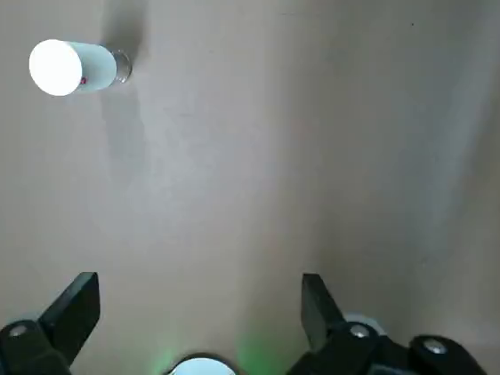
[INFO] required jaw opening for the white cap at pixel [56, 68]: 6.0 centimeters
